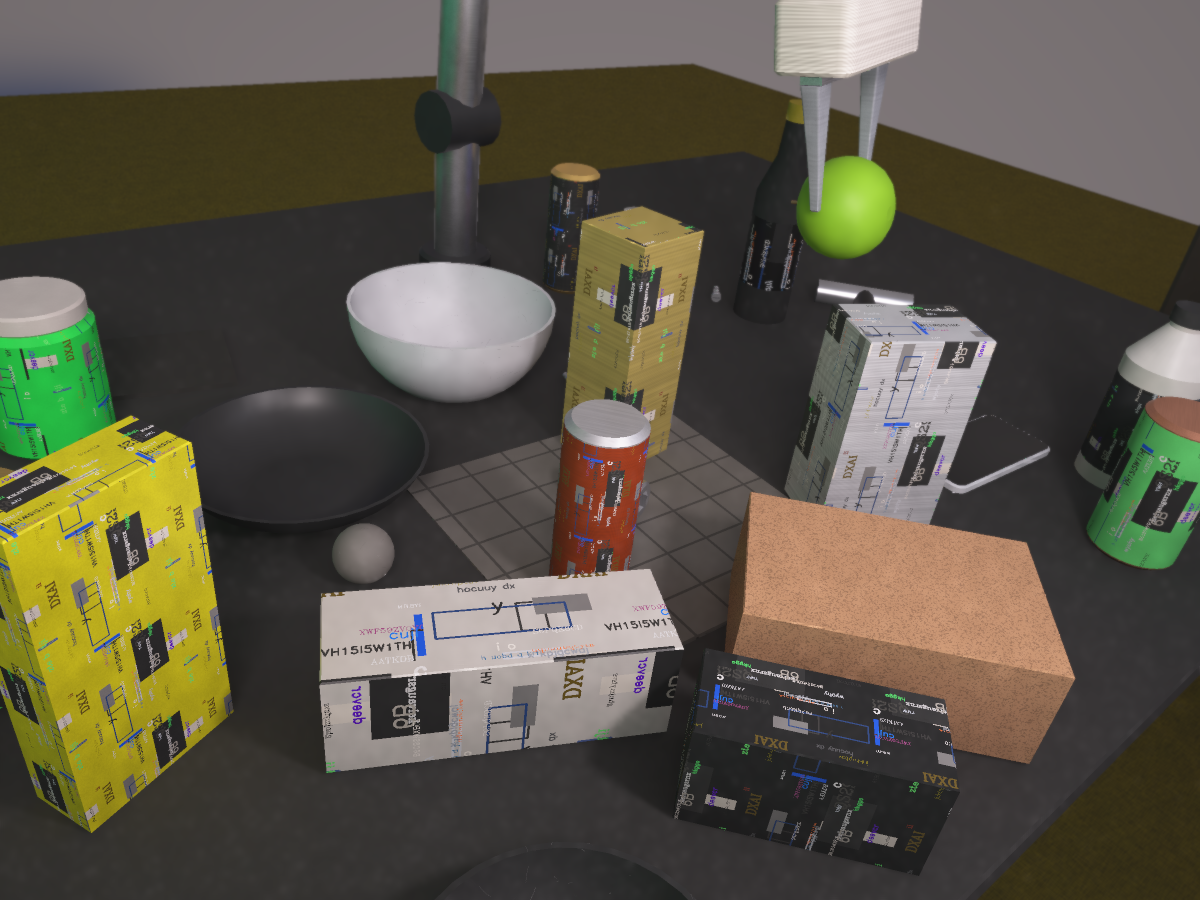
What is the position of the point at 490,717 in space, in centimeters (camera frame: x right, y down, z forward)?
(-5.8, 14.2, 49.4)

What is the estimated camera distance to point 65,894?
1.387 ft

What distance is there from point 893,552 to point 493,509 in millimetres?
288

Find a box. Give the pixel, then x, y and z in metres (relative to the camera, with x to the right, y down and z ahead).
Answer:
(108, 617), at (-0.217, 0.074, 0.412)

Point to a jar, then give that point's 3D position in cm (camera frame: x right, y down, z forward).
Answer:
[49,368], at (-38.5, -5.7, 65.1)

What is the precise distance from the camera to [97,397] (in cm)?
69.2

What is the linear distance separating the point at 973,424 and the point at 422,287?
53.6 cm

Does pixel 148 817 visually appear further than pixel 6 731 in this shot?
No

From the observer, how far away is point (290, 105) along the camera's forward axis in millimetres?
4422

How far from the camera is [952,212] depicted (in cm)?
408.8

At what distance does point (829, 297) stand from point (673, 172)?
516mm

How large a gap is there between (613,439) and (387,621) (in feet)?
0.534

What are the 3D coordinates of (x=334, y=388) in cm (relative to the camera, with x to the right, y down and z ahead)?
(-21.3, -4.9, 74.8)

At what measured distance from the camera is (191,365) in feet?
2.695

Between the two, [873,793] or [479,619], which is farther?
[479,619]

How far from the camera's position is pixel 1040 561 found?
717mm

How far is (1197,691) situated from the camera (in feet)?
5.558

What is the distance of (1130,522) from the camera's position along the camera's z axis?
2.315 ft

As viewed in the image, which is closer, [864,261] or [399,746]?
[399,746]
